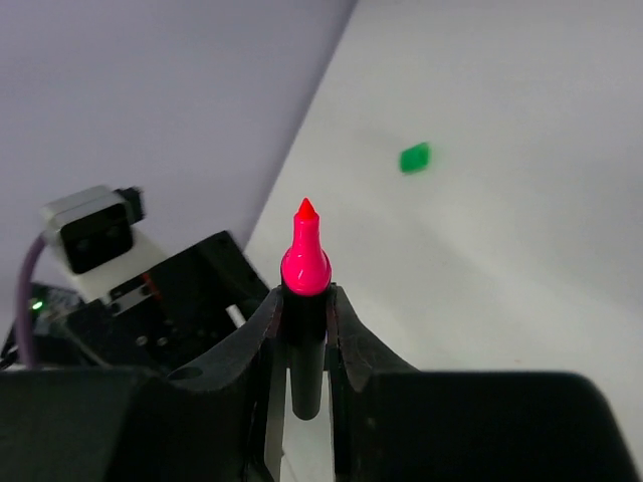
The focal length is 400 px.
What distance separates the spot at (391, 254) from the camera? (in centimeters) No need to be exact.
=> Roughly 41 cm.
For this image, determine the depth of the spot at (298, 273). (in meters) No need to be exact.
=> Roughly 0.12 m.
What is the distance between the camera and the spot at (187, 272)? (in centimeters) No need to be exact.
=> Roughly 26 cm.
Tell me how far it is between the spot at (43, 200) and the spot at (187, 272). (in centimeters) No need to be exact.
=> Roughly 48 cm.
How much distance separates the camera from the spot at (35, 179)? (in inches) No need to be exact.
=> Roughly 23 in.
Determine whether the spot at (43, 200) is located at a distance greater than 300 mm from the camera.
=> Yep.
